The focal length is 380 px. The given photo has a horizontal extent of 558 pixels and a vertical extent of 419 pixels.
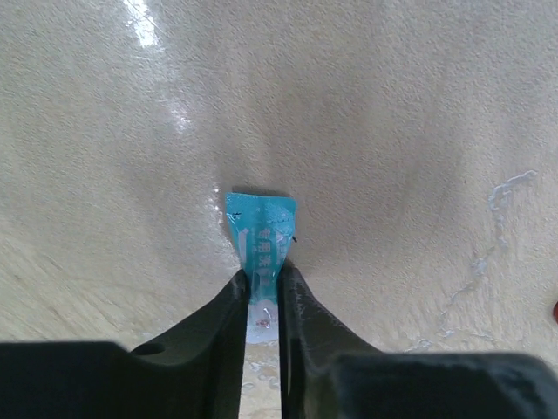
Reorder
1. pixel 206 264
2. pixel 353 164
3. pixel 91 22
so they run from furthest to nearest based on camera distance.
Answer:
pixel 206 264
pixel 353 164
pixel 91 22

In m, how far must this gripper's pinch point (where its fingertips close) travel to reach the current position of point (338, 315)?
0.037

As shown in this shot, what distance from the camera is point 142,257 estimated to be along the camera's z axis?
145 mm

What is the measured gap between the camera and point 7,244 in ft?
0.472

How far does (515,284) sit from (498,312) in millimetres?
16

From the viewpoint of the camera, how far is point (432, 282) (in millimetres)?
150

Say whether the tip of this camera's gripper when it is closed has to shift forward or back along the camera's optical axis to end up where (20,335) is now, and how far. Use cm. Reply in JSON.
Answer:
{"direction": "forward", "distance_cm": 2.4}

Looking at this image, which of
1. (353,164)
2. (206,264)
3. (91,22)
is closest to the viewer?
(91,22)

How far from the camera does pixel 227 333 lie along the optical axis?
87 mm

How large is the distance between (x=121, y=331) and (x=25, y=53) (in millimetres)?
116

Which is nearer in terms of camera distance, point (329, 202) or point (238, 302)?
point (238, 302)

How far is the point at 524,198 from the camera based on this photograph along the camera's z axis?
0.129m

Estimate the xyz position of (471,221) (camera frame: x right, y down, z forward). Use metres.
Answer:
(0.070, 0.004, 0.134)

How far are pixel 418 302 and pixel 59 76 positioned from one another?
6.00 inches

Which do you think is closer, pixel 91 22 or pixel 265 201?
pixel 91 22

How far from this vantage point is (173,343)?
0.077 metres

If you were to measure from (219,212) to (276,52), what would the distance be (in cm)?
5.7

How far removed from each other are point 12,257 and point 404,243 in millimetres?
151

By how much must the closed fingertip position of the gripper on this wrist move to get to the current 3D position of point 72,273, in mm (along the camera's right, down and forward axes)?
(-79, -1, 3)

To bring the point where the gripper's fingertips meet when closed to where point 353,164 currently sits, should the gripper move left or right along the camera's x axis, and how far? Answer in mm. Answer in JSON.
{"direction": "right", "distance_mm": 28}

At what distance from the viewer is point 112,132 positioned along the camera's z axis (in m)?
0.119

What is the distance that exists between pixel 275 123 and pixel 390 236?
60 millimetres

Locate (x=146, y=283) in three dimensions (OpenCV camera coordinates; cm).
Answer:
(-5.4, 3.0, 15.3)

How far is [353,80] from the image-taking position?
10.9 centimetres

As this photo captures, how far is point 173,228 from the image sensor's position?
13.8 centimetres

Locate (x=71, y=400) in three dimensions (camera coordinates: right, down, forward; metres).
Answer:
(-0.017, 0.016, 0.031)
